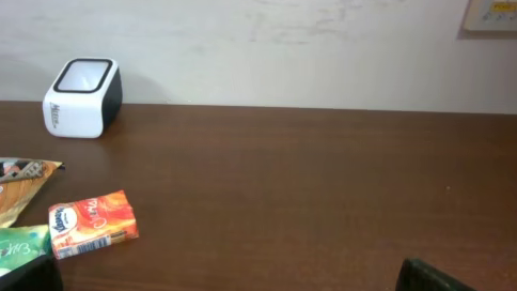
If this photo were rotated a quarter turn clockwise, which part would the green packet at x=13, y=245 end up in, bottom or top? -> Top.
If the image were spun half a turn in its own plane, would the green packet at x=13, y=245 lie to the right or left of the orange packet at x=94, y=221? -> Right.
